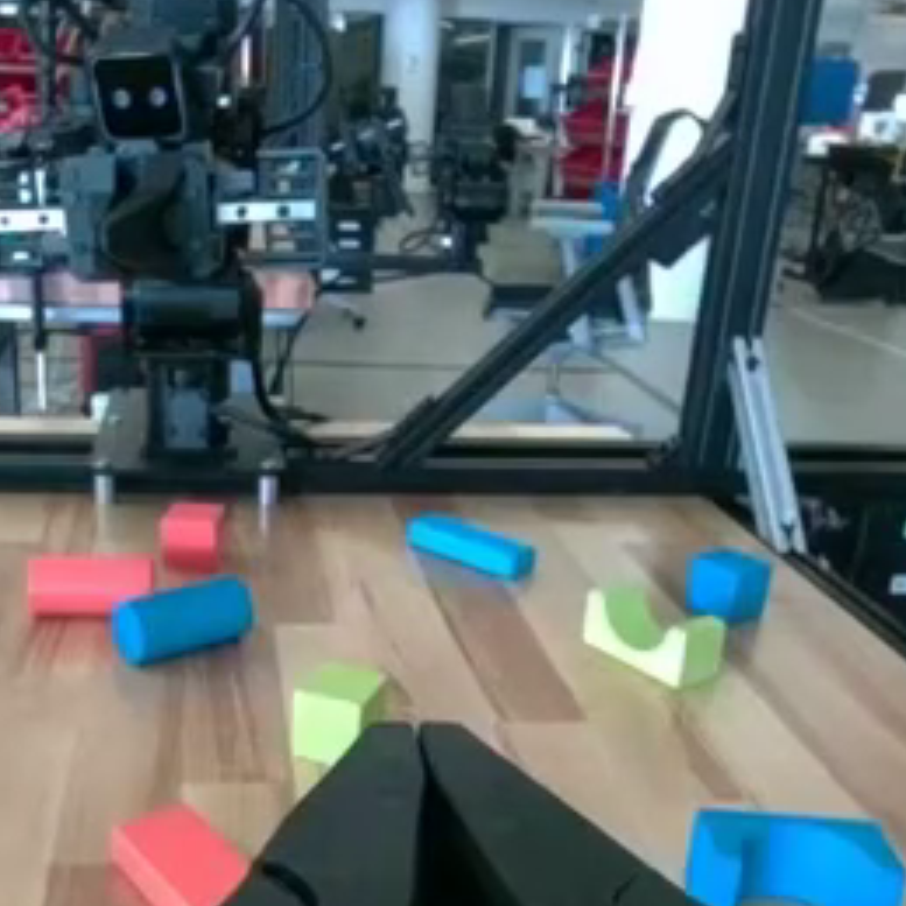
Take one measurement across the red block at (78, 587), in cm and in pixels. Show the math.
True span ~ 6.0 cm
Opposite edges: (29, 587), (152, 587)
Span in pixels = 152 - 29 = 123 px
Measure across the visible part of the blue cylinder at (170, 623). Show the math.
True span ~ 6.5 cm
Opposite edges: (117, 637), (250, 604)
Span in pixels = sqrt((250 - 117)**2 + (637 - 604)**2) = 137 px
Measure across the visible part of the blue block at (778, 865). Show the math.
True span ~ 6.6 cm
Opposite edges: (690, 848), (902, 890)
Span in pixels = sqrt((902 - 690)**2 + (890 - 848)**2) = 216 px
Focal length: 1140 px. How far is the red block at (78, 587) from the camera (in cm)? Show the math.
Depth = focal length * true span / span in pixels = 1140 * 6.0 / 123 = 55.6 cm
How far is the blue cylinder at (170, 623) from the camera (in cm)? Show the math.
Depth = focal length * true span / span in pixels = 1140 * 6.5 / 137 = 54.1 cm
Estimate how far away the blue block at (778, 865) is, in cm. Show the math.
Depth = focal length * true span / span in pixels = 1140 * 6.6 / 216 = 34.8 cm
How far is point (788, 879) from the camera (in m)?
0.379
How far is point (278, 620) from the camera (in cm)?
57.3
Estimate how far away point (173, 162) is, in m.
0.533
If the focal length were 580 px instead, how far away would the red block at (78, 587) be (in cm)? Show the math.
Depth = focal length * true span / span in pixels = 580 * 6.0 / 123 = 28.3 cm
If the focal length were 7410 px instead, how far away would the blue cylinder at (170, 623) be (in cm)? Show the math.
Depth = focal length * true span / span in pixels = 7410 * 6.5 / 137 = 351.6 cm
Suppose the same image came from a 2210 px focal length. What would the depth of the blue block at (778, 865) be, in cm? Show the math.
Depth = focal length * true span / span in pixels = 2210 * 6.6 / 216 = 67.5 cm
